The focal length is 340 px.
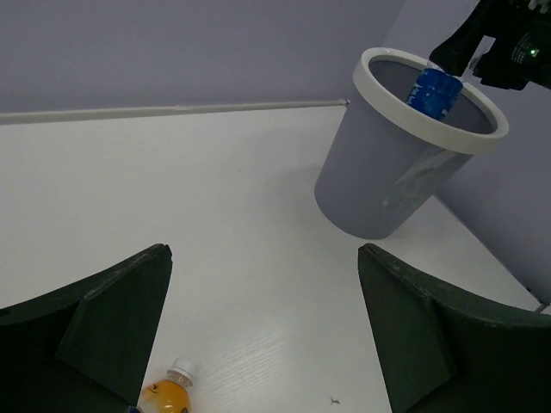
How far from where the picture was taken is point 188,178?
616 mm

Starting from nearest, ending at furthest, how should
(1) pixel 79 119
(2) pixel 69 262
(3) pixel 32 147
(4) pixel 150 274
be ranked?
(4) pixel 150 274
(2) pixel 69 262
(3) pixel 32 147
(1) pixel 79 119

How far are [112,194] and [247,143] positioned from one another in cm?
30.6

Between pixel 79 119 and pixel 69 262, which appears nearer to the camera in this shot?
pixel 69 262

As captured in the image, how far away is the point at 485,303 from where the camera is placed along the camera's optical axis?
81 millimetres

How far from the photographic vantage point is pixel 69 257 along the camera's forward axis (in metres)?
0.454

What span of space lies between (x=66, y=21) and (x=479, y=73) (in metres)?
0.625

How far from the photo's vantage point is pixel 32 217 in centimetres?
47.6

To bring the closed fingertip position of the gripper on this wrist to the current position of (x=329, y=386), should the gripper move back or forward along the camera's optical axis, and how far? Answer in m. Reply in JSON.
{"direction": "forward", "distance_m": 0.299}

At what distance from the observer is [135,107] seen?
71.8 centimetres

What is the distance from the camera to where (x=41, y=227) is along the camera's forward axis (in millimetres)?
469

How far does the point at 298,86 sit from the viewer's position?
0.909 meters

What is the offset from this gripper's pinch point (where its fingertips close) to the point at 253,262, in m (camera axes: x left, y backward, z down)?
(0.033, -0.391, 0.066)

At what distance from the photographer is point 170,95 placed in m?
0.743

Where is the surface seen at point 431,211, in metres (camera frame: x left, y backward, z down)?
(-0.360, -0.785, 0.000)

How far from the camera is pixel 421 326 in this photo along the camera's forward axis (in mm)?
85

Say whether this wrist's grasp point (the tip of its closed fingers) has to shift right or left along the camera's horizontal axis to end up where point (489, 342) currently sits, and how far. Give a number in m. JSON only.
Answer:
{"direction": "right", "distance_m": 0.043}

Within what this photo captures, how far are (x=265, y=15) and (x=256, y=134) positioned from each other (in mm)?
248

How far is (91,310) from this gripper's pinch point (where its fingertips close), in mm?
77

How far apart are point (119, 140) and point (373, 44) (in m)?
0.714

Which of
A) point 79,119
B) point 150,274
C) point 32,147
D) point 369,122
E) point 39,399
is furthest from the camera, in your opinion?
point 79,119

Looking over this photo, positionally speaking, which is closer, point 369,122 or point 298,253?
point 369,122

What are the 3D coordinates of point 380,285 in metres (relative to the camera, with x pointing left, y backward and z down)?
(-0.036, -0.119, 0.026)

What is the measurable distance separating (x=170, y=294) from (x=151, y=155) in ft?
0.945

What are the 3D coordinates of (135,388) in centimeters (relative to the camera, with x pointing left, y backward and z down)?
(4.8, -11.3, 6.0)

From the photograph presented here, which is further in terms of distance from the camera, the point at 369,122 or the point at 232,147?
the point at 232,147

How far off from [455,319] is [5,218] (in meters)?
0.572
